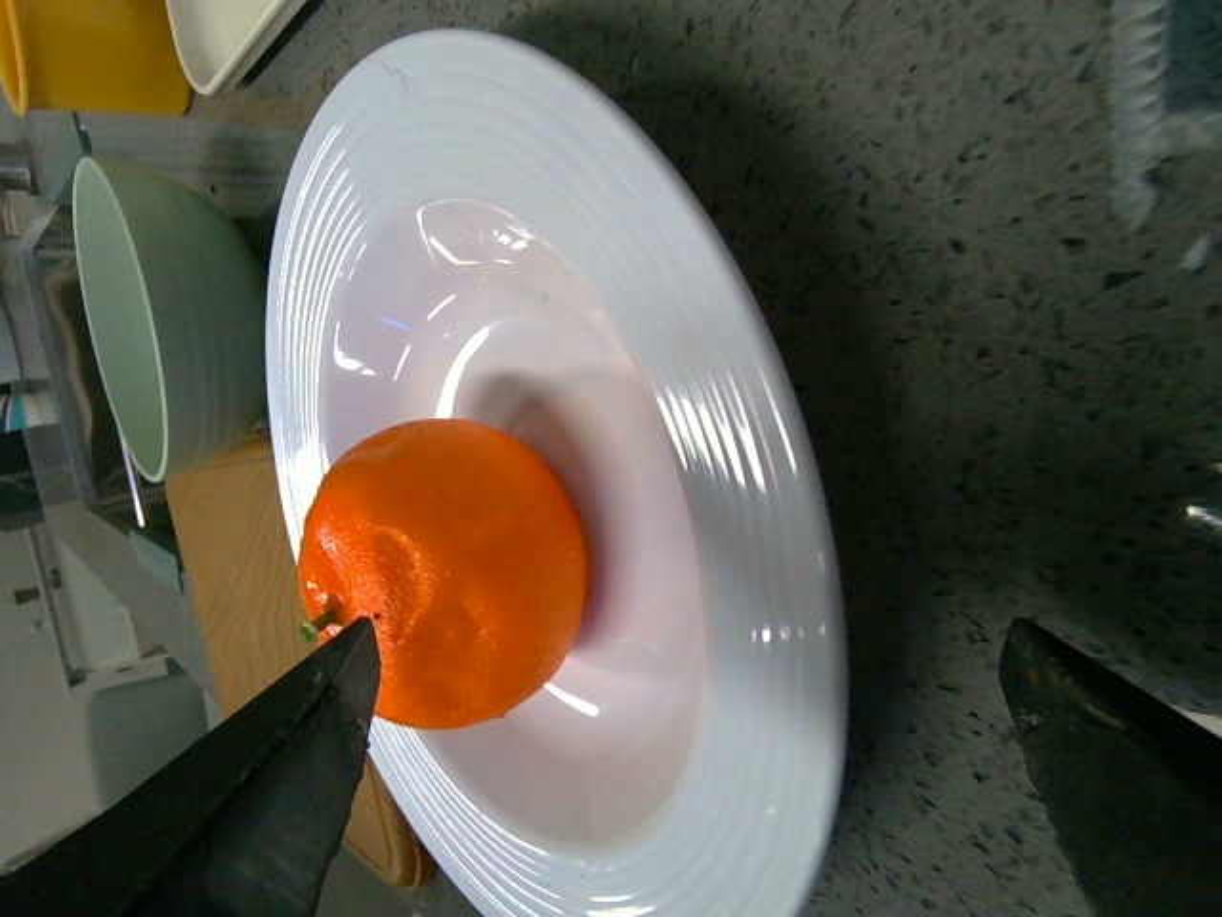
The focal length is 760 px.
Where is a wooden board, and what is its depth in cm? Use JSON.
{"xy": [239, 564], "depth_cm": 42.2}
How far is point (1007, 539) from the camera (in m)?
0.116
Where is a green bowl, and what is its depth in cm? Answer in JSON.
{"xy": [172, 276], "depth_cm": 27.4}
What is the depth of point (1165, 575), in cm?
10.1
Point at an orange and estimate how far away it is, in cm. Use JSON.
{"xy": [443, 533], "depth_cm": 16.0}
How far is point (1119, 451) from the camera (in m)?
0.102
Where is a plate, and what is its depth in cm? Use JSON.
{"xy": [493, 256], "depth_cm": 18.2}
